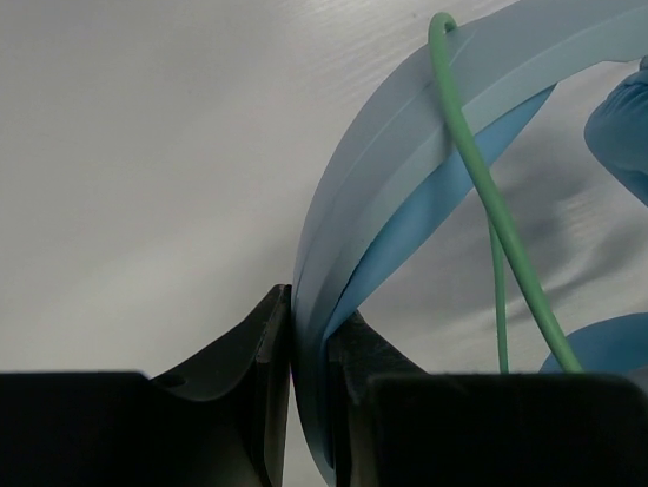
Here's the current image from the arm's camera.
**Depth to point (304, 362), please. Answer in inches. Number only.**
4.4

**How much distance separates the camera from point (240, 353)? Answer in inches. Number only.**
3.5

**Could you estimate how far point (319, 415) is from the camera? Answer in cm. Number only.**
11.7

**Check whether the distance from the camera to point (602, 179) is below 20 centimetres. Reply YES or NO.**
NO

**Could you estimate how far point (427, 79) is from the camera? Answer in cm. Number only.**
10.2

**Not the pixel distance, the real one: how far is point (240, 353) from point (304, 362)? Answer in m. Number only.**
0.025

